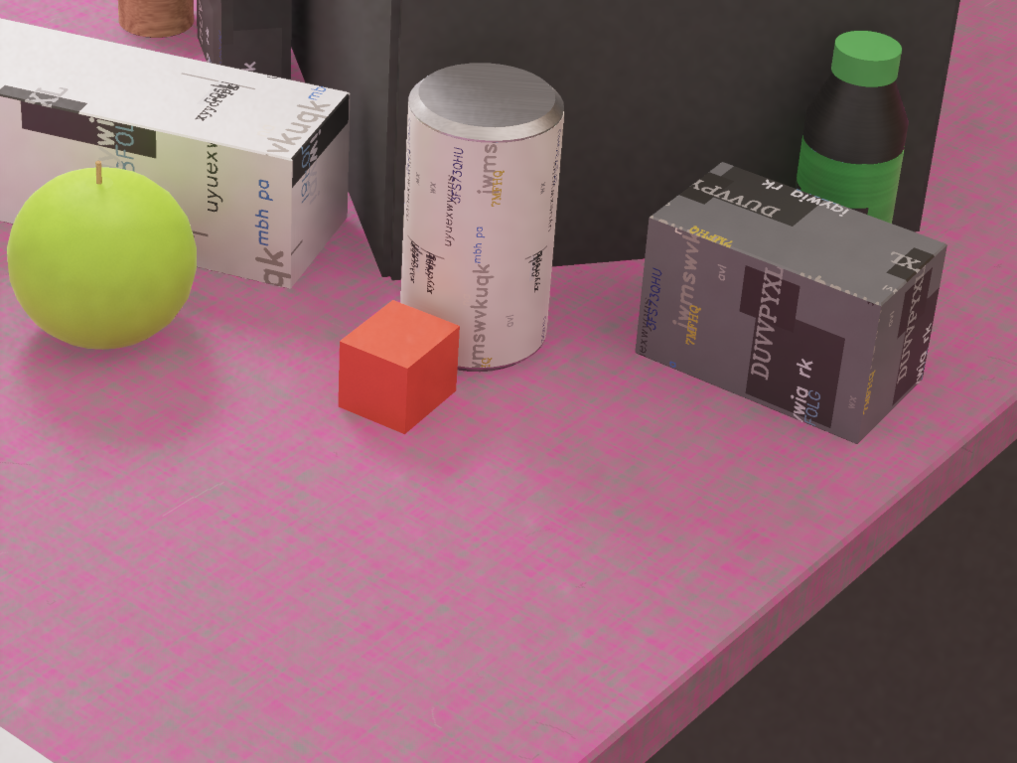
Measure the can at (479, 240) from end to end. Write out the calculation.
Physical span ≈ 13.4 cm
Endpoints: (474, 371), (488, 63)
Apparent span = √((488 − 474)² + (371 − 63)²) = 308 px
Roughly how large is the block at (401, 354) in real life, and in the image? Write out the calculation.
Physical span ≈ 5.2 cm
Endpoints: (375, 422), (419, 310)
Apparent span = √((419 − 375)² + (422 − 310)²) = 120 px
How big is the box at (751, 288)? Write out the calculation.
Physical span ≈ 13.3 cm
Endpoints: (645, 250), (927, 353)
Apparent span = √((927 − 645)² + (353 − 250)²) = 300 px
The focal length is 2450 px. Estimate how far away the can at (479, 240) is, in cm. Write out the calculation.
Depth = focal length × physical span ÷ apparent span = 2450 × 13.4 ÷ 308 = 106.6 cm
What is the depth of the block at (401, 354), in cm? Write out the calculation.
Depth = focal length × physical span ÷ apparent span = 2450 × 5.2 ÷ 120 = 106.2 cm
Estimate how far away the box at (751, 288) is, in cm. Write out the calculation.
Depth = focal length × physical span ÷ apparent span = 2450 × 13.3 ÷ 300 = 108.6 cm
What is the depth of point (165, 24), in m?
1.32
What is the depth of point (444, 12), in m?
1.07
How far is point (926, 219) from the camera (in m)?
1.21
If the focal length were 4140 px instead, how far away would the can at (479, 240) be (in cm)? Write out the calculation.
Depth = focal length × physical span ÷ apparent span = 4140 × 13.4 ÷ 308 = 180.1 cm
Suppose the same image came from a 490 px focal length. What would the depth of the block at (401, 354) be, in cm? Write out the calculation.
Depth = focal length × physical span ÷ apparent span = 490 × 5.2 ÷ 120 = 21.2 cm
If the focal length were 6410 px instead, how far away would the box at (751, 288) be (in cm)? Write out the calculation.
Depth = focal length × physical span ÷ apparent span = 6410 × 13.3 ÷ 300 = 284.2 cm
